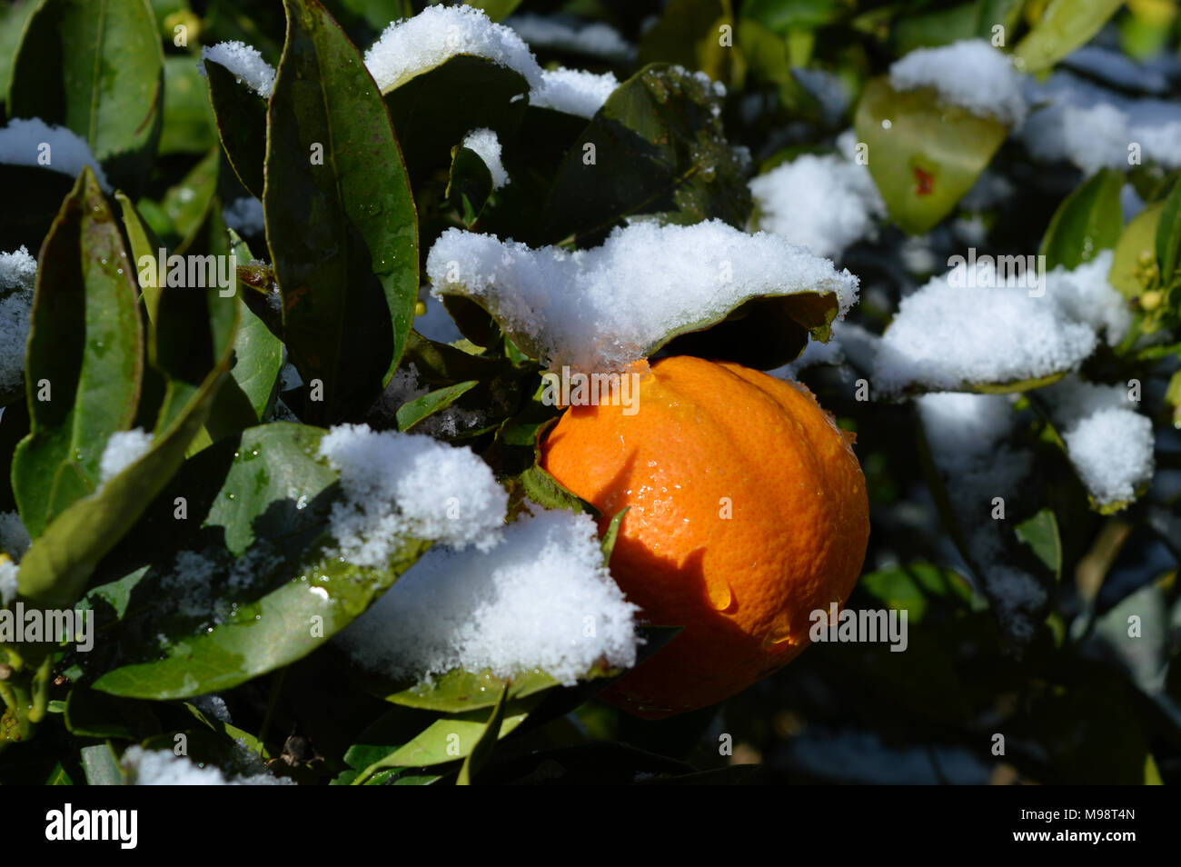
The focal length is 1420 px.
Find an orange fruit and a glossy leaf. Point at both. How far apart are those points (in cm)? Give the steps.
Orange fruit: at (719, 523), depth ~ 29.7 cm
Glossy leaf: at (77, 355), depth ~ 27.7 cm
Difference across the image ~ 13.1 cm
Depth difference = 29.7 - 27.7 = 2.0 cm
Straight-line distance = sqrt(difference across the image**2 + depth difference**2) = sqrt(13.1**2 + 2.0**2) = 13.3 cm
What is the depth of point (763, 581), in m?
0.299
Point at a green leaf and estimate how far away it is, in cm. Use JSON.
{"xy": [177, 424], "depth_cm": 24.8}
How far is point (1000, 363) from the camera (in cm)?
40.6
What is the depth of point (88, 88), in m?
0.405
